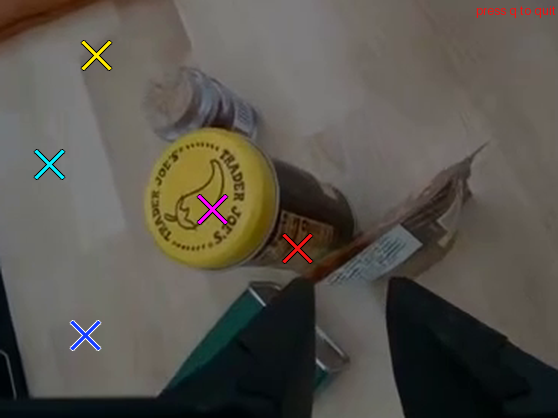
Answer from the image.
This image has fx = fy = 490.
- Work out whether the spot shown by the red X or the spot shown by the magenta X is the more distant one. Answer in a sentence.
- I'd go with the spot shown by the red X.
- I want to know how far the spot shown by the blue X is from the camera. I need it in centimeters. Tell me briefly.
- About 32.3 centimeters.
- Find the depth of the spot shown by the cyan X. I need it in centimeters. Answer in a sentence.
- The camera is 36.0 centimeters from the spot shown by the cyan X.
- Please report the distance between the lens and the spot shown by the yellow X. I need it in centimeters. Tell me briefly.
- Somewhere near 35.5 centimeters.
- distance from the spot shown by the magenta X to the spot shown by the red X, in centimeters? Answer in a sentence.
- That's roughly 4.3 centimeters.
